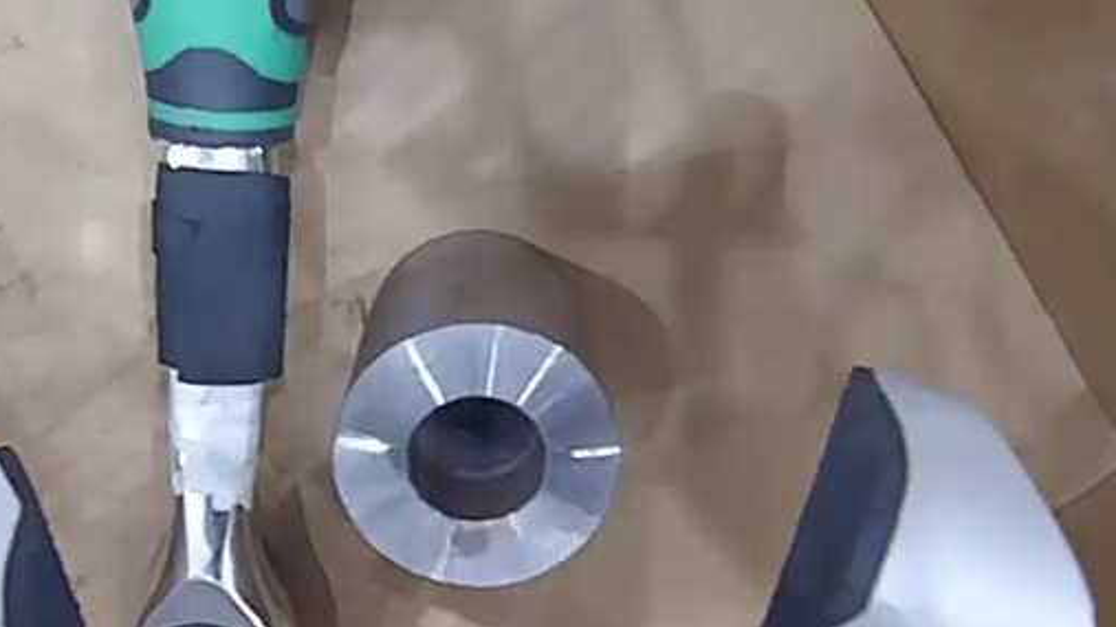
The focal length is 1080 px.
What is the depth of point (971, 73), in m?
0.148
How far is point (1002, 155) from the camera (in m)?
0.159
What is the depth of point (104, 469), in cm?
19.7
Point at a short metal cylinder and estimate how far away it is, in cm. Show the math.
Pixel: (474, 436)
Edges: (355, 372), (620, 454)
Apparent size = sqrt((620 - 355)^2 + (454 - 372)^2) = 277 px
Real size ≈ 3.8 cm
Distance from the camera = focal length * real size / apparent size = 1080 * 3.8 / 277 = 14.8 cm
